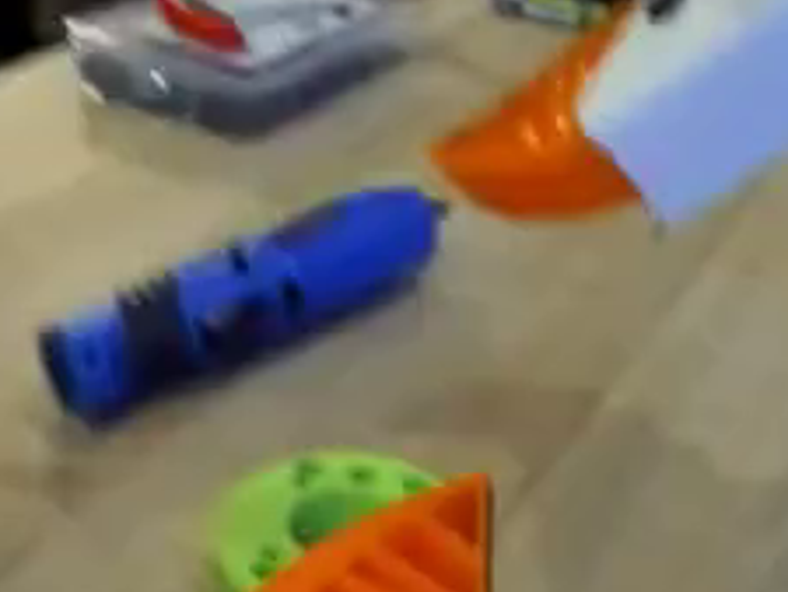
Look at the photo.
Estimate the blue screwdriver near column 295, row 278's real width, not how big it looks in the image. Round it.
5 cm
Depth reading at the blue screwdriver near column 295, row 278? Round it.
54 cm
